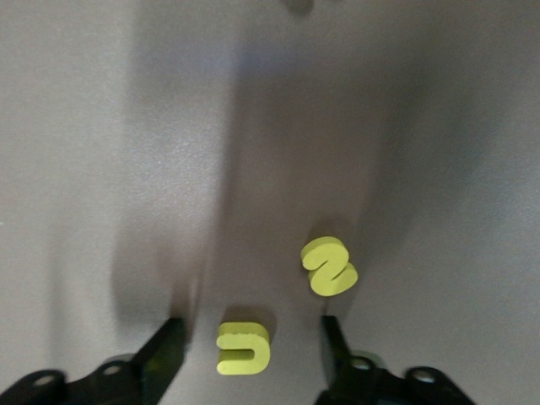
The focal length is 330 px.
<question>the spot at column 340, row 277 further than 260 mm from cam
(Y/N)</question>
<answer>N</answer>
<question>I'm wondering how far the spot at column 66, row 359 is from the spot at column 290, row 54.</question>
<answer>Approximately 163 mm</answer>
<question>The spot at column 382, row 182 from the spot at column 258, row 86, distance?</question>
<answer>Approximately 62 mm</answer>
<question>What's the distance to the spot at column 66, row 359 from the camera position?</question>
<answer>Approximately 148 mm</answer>
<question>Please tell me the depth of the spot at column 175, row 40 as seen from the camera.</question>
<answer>Approximately 114 mm</answer>
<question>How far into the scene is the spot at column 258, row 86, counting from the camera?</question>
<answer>Approximately 120 mm</answer>
